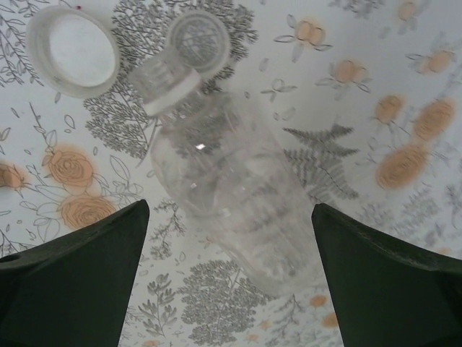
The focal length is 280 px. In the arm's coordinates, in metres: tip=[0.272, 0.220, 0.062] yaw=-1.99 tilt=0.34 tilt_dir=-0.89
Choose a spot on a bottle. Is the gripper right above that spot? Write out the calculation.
Bottle: at (220, 164)
Spot straight below the gripper: (217, 159)
Gap right in the picture ≈ 0.002 m
Gap up in the picture ≈ -0.004 m
Picture right, in the arm's axes = (cos(yaw), sin(yaw)) = (cos(-1.99), sin(-1.99)) = (-0.407, -0.913)
Picture up, in the arm's axes = (-sin(yaw), cos(yaw)) = (0.913, -0.407)
Move = gap right × picture right + gap up × picture up = 0.002 × (-0.407, -0.913) + (-0.004) × (0.913, -0.407) = (-0.004, 0.000) m
Target = tip + move = (0.272, 0.220) + (-0.004, 0.000) = (0.268, 0.220) m
Distance to move = √((-0.004)² + 0.000²) = 0.004 m
Lined up (within 0.02 m)? 0.004 < 0.02, so yes
